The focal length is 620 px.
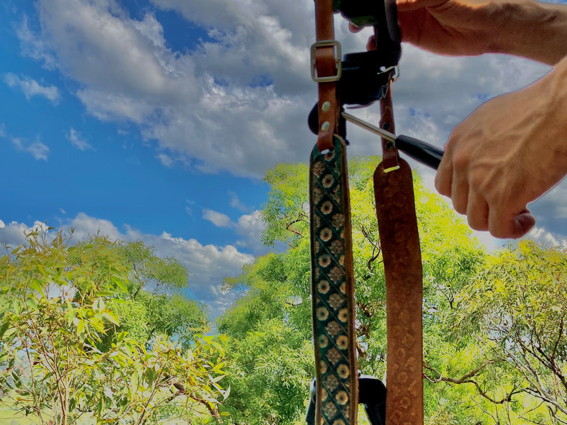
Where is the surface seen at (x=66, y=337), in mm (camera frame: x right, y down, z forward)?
(-943, 541, 2601)

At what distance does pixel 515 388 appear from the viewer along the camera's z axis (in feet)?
14.5

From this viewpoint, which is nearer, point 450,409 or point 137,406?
point 137,406

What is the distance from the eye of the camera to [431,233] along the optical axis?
6.28 metres

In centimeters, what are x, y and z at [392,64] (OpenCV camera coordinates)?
(9, -12, 55)

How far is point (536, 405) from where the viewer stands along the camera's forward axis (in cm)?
511

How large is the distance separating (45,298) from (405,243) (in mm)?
2308

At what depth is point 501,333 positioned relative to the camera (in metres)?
3.69

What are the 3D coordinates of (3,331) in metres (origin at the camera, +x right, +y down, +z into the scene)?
(-1.23, 0.52, 2.61)

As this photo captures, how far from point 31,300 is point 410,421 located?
2.34m

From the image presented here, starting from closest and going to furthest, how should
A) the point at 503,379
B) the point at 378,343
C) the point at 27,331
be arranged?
the point at 27,331 → the point at 503,379 → the point at 378,343

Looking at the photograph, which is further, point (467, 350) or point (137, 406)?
point (467, 350)

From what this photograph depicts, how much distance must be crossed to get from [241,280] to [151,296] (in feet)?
4.34

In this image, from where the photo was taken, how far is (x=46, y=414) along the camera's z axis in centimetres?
282

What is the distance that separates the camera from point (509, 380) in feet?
14.6

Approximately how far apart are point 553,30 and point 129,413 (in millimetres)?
2935

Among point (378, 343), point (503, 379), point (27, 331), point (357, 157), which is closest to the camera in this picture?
point (27, 331)

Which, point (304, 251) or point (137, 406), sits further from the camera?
point (304, 251)

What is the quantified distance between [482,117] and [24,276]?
259 centimetres

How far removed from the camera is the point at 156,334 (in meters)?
3.05

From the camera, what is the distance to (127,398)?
2.84 meters

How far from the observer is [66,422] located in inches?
106

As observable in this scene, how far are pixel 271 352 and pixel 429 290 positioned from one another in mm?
1669
